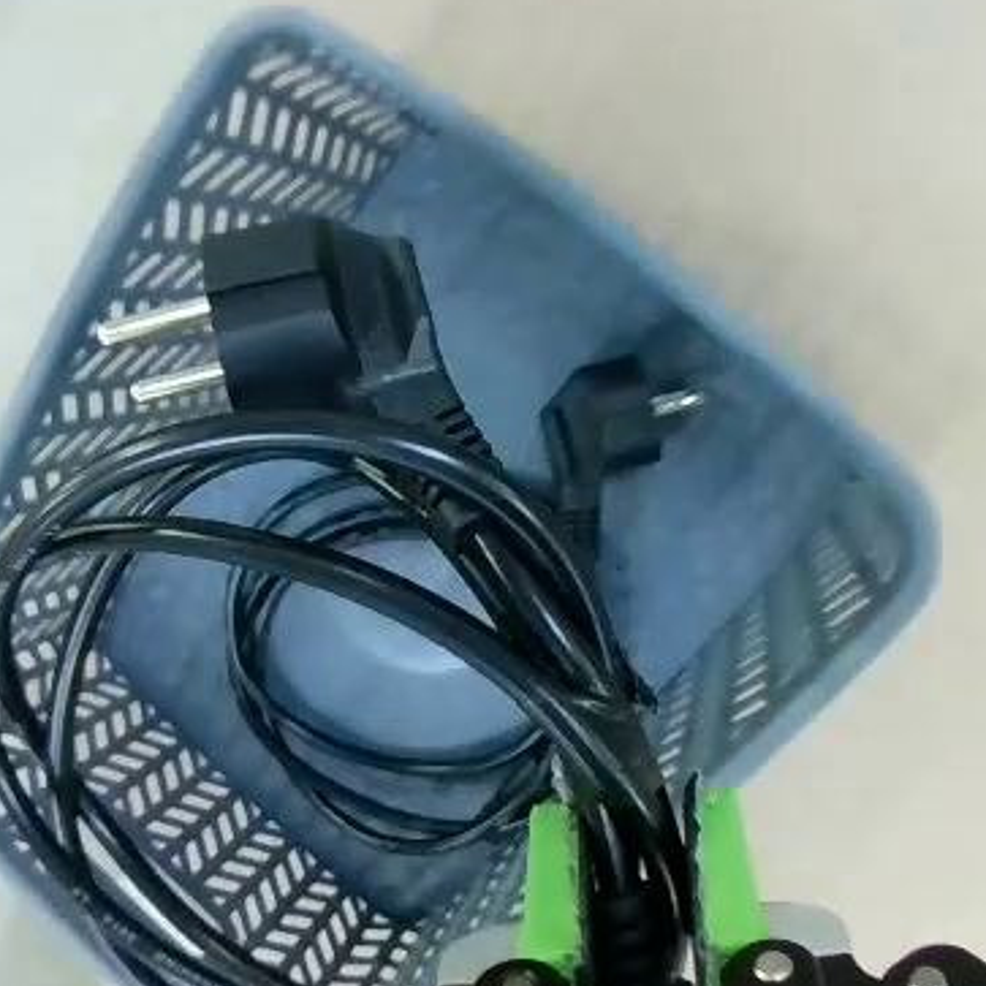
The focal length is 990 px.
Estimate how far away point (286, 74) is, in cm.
25.3
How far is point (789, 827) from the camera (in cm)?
35.8
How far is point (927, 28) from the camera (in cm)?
26.6
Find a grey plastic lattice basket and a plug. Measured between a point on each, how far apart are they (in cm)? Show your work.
Grey plastic lattice basket: pixel (272, 156), depth ≈ 28.1 cm
Plug: pixel (612, 419), depth ≈ 30.1 cm
Gap across the image ≈ 13.2 cm
Depth gap = 30.1 - 28.1 = 2.0 cm
Straight-line distance = sqrt(gap across the image^2 + depth gap^2) = sqrt(13.2^2 + 2.0^2) = 13.4 cm
